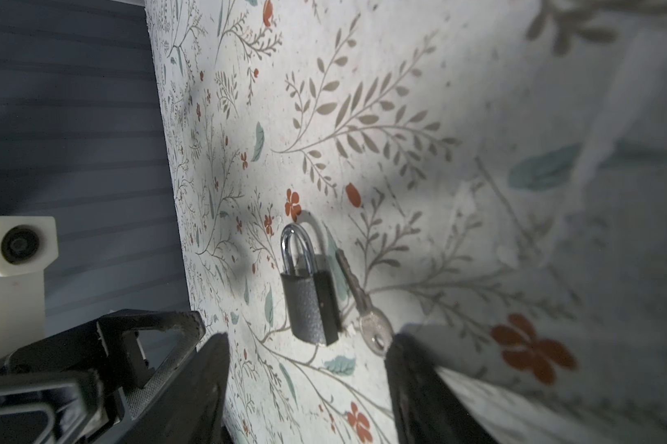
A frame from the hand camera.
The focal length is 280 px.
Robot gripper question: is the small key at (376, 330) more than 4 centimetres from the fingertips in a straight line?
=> no
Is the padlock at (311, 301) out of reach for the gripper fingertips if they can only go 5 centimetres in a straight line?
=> no
